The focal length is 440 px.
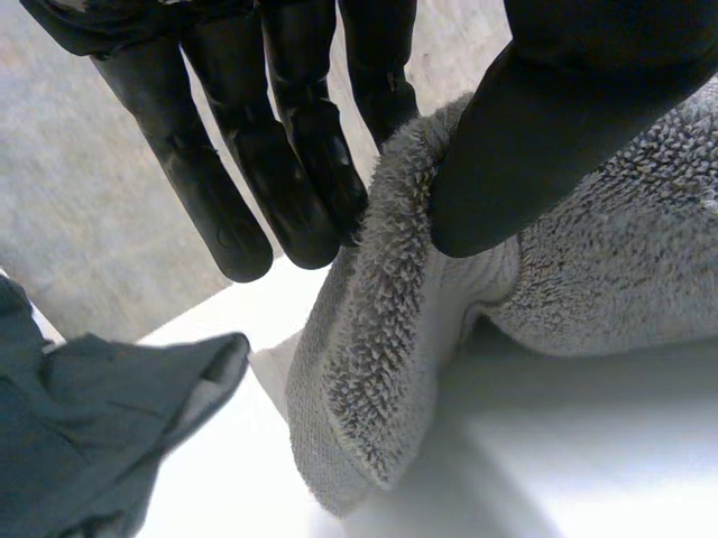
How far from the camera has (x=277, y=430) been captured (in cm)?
30.1

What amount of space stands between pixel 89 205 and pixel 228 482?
1.689ft

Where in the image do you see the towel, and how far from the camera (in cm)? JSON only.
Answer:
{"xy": [101, 426], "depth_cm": 32.9}

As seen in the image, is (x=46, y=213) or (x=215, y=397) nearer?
(x=215, y=397)

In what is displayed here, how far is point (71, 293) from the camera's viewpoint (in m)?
0.645

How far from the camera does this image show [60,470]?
311mm

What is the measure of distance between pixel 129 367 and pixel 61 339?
0.336 m

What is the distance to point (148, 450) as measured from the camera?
31.6 cm

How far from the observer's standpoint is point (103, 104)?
598mm

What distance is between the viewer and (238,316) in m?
0.558

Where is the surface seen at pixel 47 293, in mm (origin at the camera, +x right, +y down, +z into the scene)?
(-455, 30, 636)

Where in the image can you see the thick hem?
(383, 337)

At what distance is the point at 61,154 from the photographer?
598 mm

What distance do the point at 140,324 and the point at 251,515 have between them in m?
0.528

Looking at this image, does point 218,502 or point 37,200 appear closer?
point 218,502

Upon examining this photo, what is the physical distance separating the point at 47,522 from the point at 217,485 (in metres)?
0.108

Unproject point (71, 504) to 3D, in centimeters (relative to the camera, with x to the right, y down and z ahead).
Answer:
(-18.7, 15.1, 28.3)

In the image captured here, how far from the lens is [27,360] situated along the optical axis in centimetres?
37.5

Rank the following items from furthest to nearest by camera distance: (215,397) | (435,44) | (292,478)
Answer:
(435,44)
(215,397)
(292,478)
